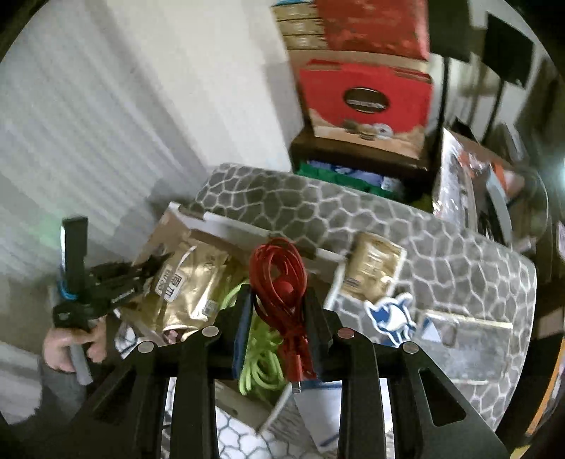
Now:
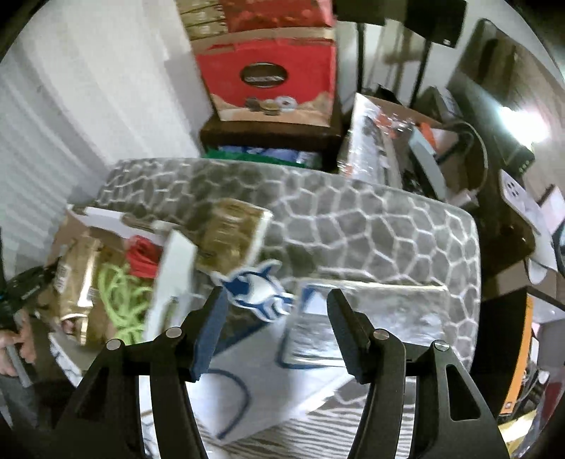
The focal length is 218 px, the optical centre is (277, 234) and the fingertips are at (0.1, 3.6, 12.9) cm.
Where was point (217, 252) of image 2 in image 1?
[362, 282]
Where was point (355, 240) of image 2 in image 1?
[460, 282]
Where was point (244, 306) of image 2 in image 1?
[383, 331]
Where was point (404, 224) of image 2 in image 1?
[492, 271]
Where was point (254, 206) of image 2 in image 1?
[393, 244]
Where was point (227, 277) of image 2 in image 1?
[375, 306]
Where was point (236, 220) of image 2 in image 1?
[382, 255]
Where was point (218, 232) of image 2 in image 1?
[364, 263]
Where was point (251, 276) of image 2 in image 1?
[392, 306]
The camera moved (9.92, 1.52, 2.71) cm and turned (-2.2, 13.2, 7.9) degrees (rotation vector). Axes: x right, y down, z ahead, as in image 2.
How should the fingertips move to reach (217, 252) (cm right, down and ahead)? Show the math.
Same point in image 1: (362, 282)
Lens distortion: too large to triangulate
Depth by eye ≈ 19.6 cm
Right of the camera ≈ -5.6 cm
Down from the camera ≈ 1.7 cm
From the fingertips = (right, down, depth) - fingertips = (-5.6, 1.7, 19.6) - (0.1, 3.6, 12.9) = (-5.7, -1.9, 6.7) cm
Between the fingers? no
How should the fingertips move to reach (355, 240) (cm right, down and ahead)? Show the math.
Same point in image 1: (460, 282)
Lens distortion: too large to triangulate
Depth by eye ≈ 20.7 cm
Right of the camera ≈ 7.7 cm
Down from the camera ≈ 0.6 cm
From the fingertips = (right, down, depth) - fingertips = (7.7, 0.6, 20.7) - (0.1, 3.6, 12.9) = (7.6, -3.0, 7.8) cm
Between the fingers? no
